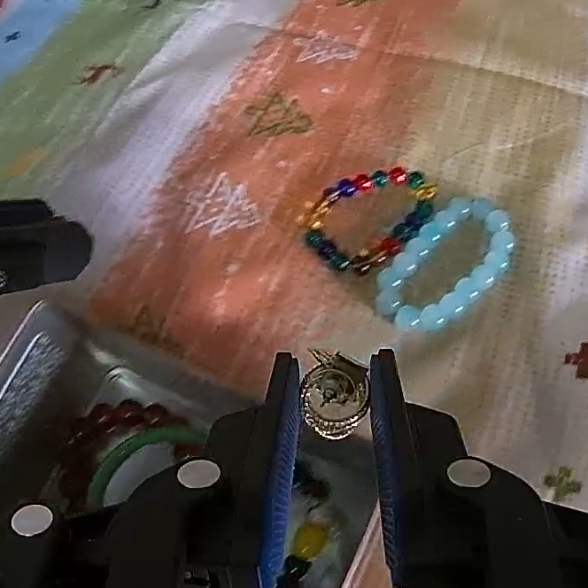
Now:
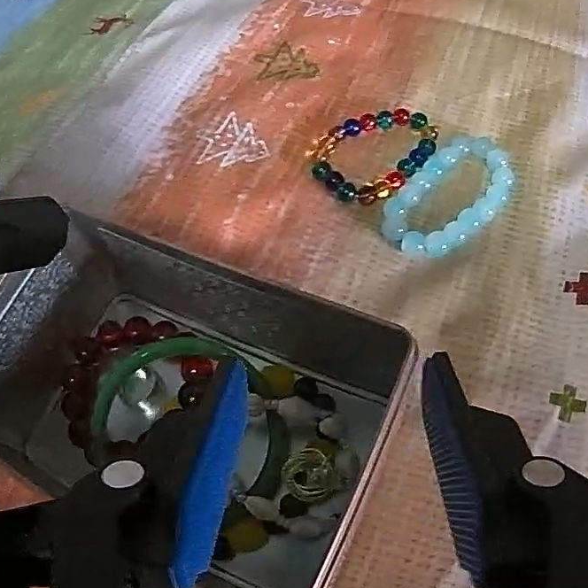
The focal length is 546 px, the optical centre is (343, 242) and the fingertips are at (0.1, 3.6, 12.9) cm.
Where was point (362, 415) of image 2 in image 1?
[353, 503]
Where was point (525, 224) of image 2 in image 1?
[524, 292]
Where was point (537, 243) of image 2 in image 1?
[536, 313]
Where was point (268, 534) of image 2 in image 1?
out of view
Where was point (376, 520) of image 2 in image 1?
out of view
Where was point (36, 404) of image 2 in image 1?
[34, 483]
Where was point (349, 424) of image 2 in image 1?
[339, 513]
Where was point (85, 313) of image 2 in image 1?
[76, 398]
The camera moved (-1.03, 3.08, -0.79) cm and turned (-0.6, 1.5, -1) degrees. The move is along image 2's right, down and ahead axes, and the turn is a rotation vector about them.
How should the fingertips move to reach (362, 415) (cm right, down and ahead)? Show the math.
Same point in image 1: (353, 503)
Lens distortion: too large to triangulate
Estimated depth ≈ 19.8 cm
Right of the camera ≈ 0.7 cm
Down from the camera ≈ 6.5 cm
Offset = (right, down, depth) - fingertips = (0.7, 6.5, 19.8) - (0.1, 3.6, 12.9) = (0.6, 2.9, 6.9) cm
If I closed now, would that point be between the fingertips? no
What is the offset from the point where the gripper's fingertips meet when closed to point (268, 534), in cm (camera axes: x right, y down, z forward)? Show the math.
Same point in image 1: out of view, so can't triangulate
Estimated depth ≈ 17.8 cm
Right of the camera ≈ -2.7 cm
Down from the camera ≈ 10.7 cm
Offset = (right, down, depth) - fingertips = (-2.7, 10.7, 17.8) - (0.1, 3.6, 12.9) = (-2.8, 7.1, 4.9) cm
If I closed now, would that point be between the fingertips? no
